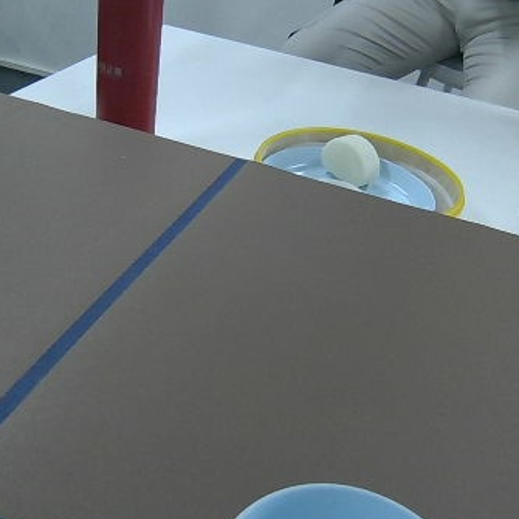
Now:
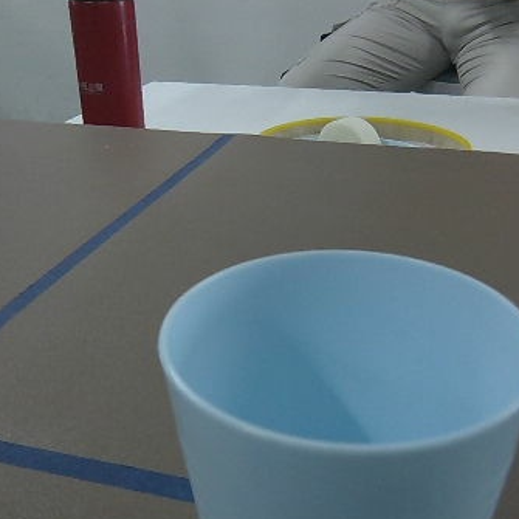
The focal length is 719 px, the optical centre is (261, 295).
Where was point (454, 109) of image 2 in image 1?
[454, 113]
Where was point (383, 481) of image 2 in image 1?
out of view
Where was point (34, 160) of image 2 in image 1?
[53, 166]
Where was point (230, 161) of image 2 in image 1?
[239, 199]
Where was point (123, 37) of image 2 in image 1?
[147, 27]
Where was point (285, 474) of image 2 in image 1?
out of view
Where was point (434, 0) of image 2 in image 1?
out of view
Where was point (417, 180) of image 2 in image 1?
[409, 255]
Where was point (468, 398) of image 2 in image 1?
out of view
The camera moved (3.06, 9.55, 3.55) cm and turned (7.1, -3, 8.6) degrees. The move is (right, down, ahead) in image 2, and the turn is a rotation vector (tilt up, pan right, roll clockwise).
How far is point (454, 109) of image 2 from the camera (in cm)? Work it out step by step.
Match in image 1: (454, 113)
Lens distortion: small
Corrected for the turn = (454, 113) rotated by (-7.1, 3, -8.6) degrees = (467, 174)
Parallax in y = 174 − 109 = 65 px
Pixels from centre = 174 − 295 = -121 px
Depth = (focal length × move down − pixels from centre × move ahead) ÷ parallax = (719 × 9.55 − (-121) × 3.55) ÷ 65 = (6866.45 − (-429.55)) ÷ 65 = 7296 ÷ 65 = 112.2 cm
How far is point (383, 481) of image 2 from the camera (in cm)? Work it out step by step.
Match in image 1: out of view, so can't triangulate
Depth ≈ 12.1 cm
